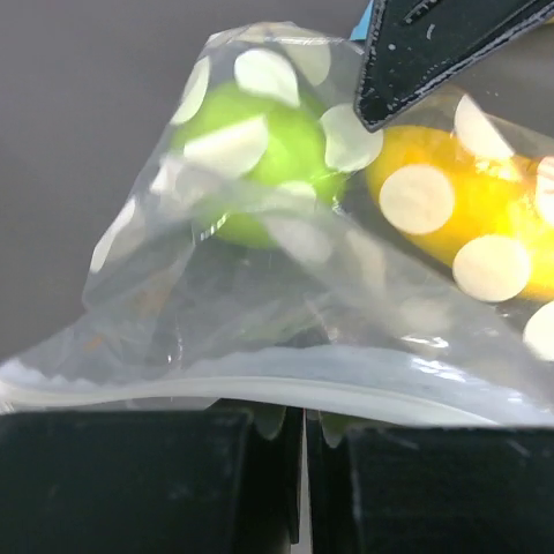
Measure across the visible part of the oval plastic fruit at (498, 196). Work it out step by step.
Actual size: about 5.1 cm
Edge pixels: (447, 264), (527, 160)
Size in the image = sqrt((527 - 447)^2 + (264 - 160)^2) = 131 px
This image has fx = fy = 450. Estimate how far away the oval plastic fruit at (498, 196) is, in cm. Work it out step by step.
Distance = focal length * actual size / size in the image = 450 * 5.1 / 131 = 17.5 cm
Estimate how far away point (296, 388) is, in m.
0.09
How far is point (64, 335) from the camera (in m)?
0.23
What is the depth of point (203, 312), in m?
0.23
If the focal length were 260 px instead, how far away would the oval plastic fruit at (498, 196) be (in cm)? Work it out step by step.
Distance = focal length * actual size / size in the image = 260 * 5.1 / 131 = 10.1 cm
